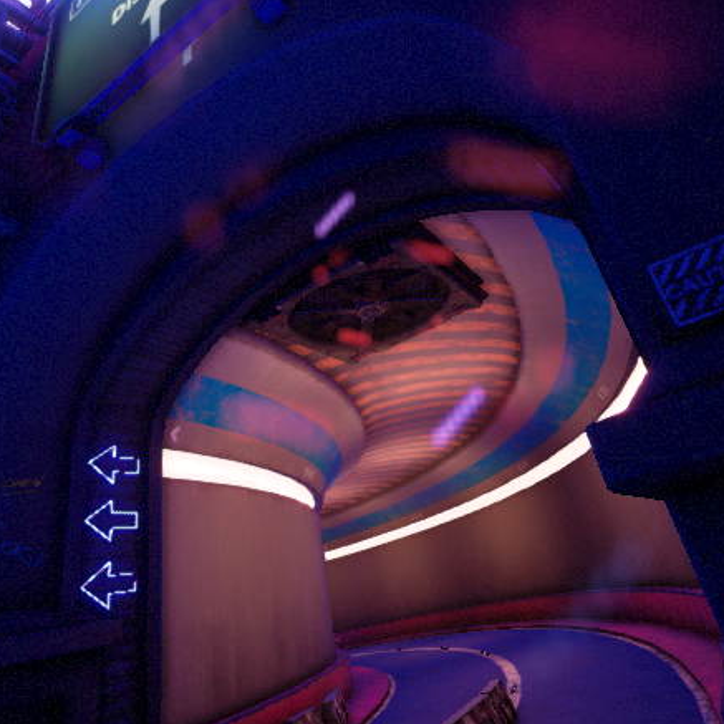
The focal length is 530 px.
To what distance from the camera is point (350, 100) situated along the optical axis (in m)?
9.43

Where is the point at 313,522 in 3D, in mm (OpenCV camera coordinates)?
(-2218, 7440, 26451)

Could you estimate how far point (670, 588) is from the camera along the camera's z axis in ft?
69.3

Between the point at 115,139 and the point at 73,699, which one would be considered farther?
the point at 73,699

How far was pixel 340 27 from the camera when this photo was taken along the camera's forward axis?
7.64 metres

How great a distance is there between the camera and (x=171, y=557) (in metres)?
16.0

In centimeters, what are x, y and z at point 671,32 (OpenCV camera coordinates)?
(302, -322, 468)

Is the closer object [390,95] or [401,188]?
[390,95]

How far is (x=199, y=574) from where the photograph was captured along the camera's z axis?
54.7 ft

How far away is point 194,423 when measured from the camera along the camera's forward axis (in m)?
17.4

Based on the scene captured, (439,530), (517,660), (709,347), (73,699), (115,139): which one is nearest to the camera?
(709,347)

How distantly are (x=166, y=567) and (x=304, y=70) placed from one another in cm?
1346

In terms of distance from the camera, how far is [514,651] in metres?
25.8

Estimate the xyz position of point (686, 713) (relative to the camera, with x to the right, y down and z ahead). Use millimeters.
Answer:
(6861, 7288, 11773)

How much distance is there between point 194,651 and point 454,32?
16257 mm

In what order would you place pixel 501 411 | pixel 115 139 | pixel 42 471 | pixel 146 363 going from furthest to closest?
pixel 501 411 > pixel 146 363 > pixel 42 471 > pixel 115 139

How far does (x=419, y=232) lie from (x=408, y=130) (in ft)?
15.1

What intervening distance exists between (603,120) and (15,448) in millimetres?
13716

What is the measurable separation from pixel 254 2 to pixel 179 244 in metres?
6.32

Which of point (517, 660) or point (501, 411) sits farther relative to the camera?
point (501, 411)

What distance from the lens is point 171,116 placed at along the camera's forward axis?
992 cm

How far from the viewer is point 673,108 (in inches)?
179

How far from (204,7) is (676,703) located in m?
17.4
